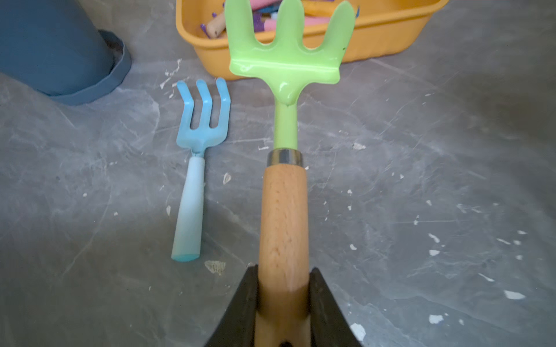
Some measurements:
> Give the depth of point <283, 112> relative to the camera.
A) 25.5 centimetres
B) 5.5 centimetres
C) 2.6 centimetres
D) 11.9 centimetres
D
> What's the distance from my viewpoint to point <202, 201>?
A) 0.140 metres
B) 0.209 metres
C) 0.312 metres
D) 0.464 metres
B
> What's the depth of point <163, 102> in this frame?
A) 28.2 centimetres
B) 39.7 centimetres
A
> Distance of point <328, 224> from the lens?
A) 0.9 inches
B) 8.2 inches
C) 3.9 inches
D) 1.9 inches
B
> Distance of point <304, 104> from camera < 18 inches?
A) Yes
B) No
A
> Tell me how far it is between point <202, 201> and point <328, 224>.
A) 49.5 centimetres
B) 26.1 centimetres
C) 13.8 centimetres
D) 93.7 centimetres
C
